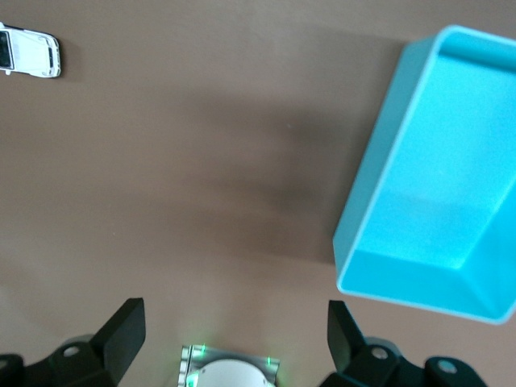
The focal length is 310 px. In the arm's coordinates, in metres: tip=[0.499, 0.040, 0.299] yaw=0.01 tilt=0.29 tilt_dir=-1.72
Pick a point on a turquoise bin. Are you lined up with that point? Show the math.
Turquoise bin: pixel (425, 237)
Where the gripper would land: (260, 153)
Error right in the picture ≈ 0.258 m
Error up in the picture ≈ -0.136 m
Picture right, in the arm's axes = (cos(yaw), sin(yaw)) = (cos(0.01), sin(0.01)) = (1.000, 0.010)
Picture up, in the arm's axes = (-sin(yaw), cos(yaw)) = (-0.010, 1.000)
Move = error right · picture right + error up · picture up = 0.258 · (1.000, 0.010) + (-0.136) · (-0.010, 1.000) = (0.259, -0.133) m
Target = tip + move = (0.499, 0.040) + (0.259, -0.133) = (0.758, -0.093) m
Distance to move = √(0.259² + (-0.133)²) = 0.291 m
Lined up (within 0.02 m)? 0.291 ≥ 0.02, so no
